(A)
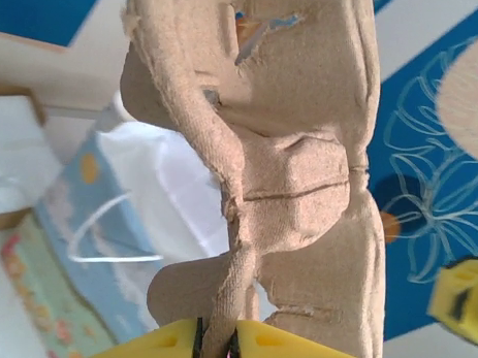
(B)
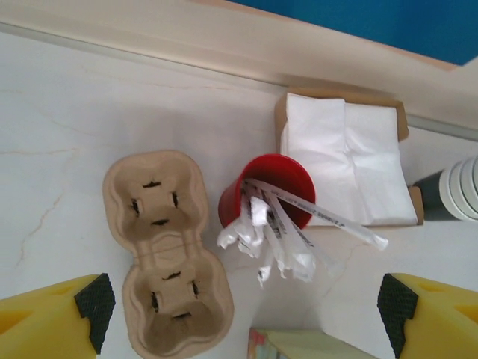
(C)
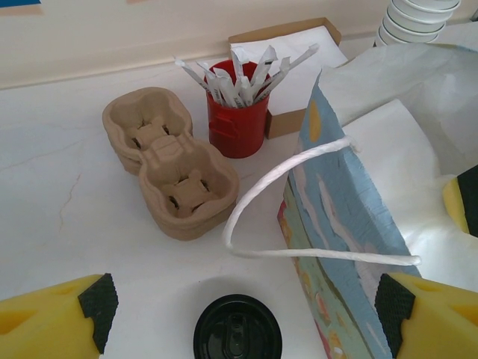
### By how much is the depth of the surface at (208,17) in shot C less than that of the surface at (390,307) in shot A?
24.2 centimetres.

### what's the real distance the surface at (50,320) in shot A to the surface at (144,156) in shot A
22.4 centimetres.

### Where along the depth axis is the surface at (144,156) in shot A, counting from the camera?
46.7 centimetres.

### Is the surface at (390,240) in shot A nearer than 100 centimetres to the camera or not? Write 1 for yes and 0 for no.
1

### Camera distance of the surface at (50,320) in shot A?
45.7 centimetres.

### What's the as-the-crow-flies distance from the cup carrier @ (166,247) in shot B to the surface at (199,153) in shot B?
17.3 centimetres.

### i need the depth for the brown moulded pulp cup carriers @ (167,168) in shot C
36.6 centimetres.

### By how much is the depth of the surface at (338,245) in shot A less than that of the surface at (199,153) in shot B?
31.1 centimetres.

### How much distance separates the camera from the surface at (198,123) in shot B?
44.9 centimetres.

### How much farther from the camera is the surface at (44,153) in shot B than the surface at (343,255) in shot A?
25.8 centimetres.

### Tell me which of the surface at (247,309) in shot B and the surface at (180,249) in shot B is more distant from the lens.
The surface at (247,309) in shot B.

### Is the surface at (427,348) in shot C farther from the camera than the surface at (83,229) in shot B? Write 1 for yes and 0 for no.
0

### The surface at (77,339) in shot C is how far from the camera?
7.5 centimetres.

